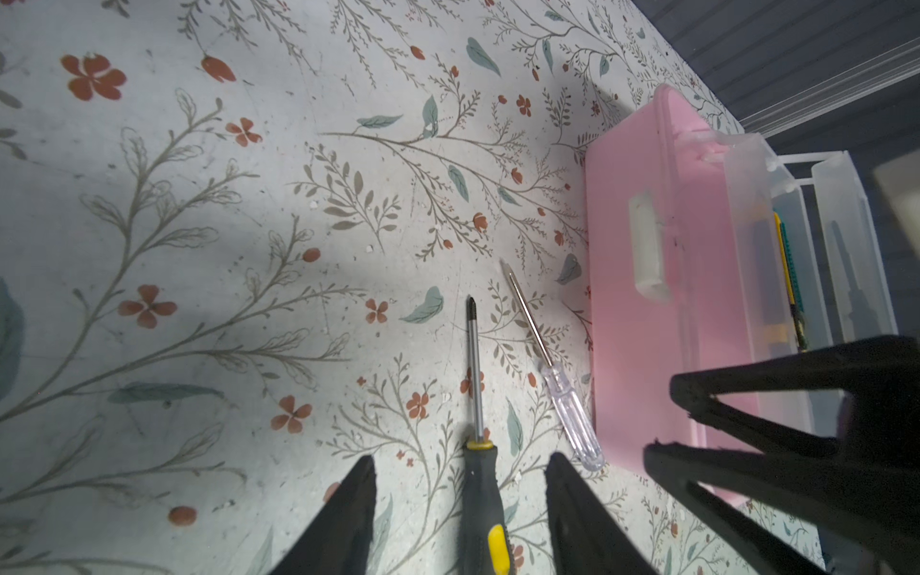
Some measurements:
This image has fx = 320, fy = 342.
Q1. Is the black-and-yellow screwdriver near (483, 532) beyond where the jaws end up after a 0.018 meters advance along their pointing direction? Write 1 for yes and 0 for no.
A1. 1

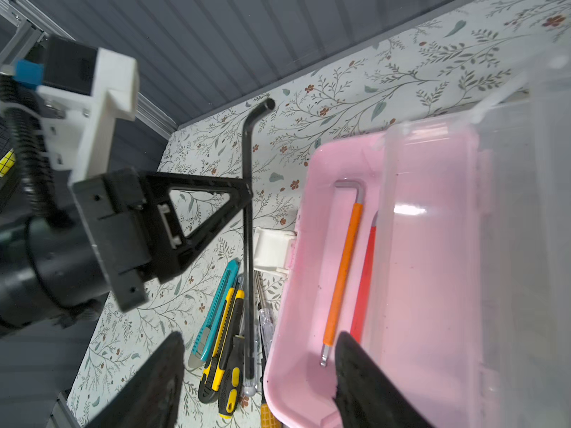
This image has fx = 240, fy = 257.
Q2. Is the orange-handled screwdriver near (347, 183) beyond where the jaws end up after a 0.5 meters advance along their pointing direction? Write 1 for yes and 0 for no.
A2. 0

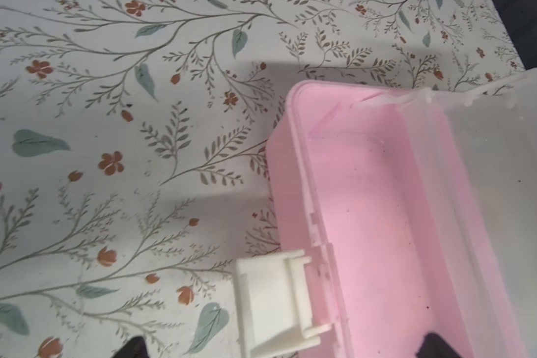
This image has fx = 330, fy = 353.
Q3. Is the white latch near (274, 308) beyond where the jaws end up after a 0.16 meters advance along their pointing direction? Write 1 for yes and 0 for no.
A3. 0

